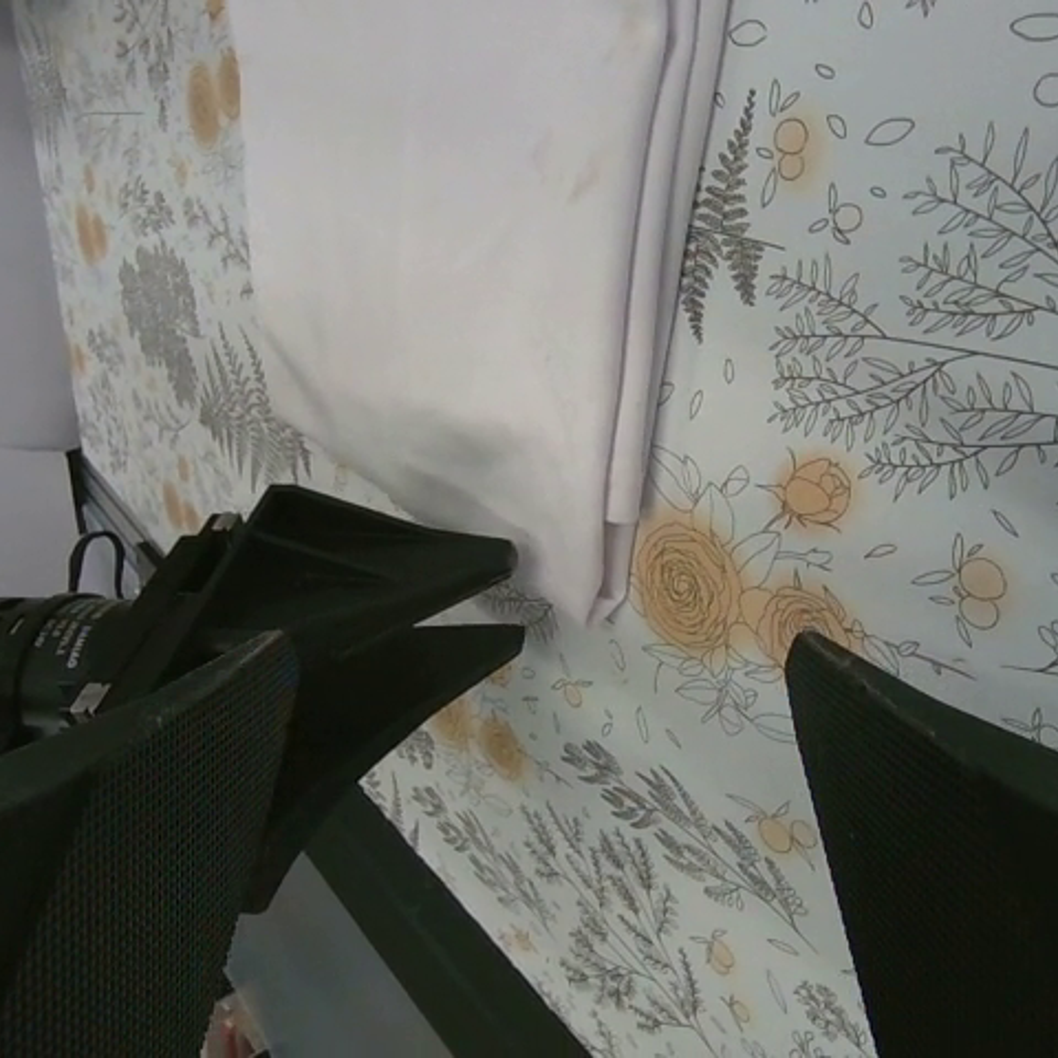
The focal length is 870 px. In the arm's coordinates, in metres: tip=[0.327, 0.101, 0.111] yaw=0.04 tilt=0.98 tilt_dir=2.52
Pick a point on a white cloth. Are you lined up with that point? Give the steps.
White cloth: at (474, 166)
Going straight down, the gripper lands at: (856, 528)
Gap right in the image ≈ -0.128 m
Gap up in the image ≈ 0.088 m
Image right, in the arm's axes = (cos(yaw), sin(yaw)) = (cos(0.04), sin(0.04)) = (0.999, 0.040)
Image up, in the arm's axes = (-sin(yaw), cos(yaw)) = (-0.040, 0.999)
Move = gap right × image right + gap up × image up = -0.128 × (0.999, 0.040) + 0.088 × (-0.040, 0.999) = (-0.131, 0.083) m
Goal = tip + move = (0.327, 0.101) + (-0.131, 0.083) = (0.196, 0.184) m
Length of the move = √((-0.131)² + 0.083²) = 0.155 m
Lined up (within 0.02 m)? 0.155 ≥ 0.02, so no
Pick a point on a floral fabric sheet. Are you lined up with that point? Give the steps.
Floral fabric sheet: at (955, 439)
Going straight down, the gripper lands at: (856, 528)
Gap right in the image ≈ 0.021 m
Gap up in the image ≈ 0.026 m
Image right, in the arm's axes = (cos(yaw), sin(yaw)) = (cos(0.04), sin(0.04)) = (0.999, 0.040)
Image up, in the arm's axes = (-sin(yaw), cos(yaw)) = (-0.040, 0.999)
Move = gap right × image right + gap up × image up = 0.021 × (0.999, 0.040) + 0.026 × (-0.040, 0.999) = (0.020, 0.027) m
Goal = tip + move = (0.327, 0.101) + (0.020, 0.027) = (0.347, 0.128) m
Length of the move = √(0.020² + 0.027²) = 0.034 m
Lined up (within 0.02 m)? 0.034 ≥ 0.02, so no
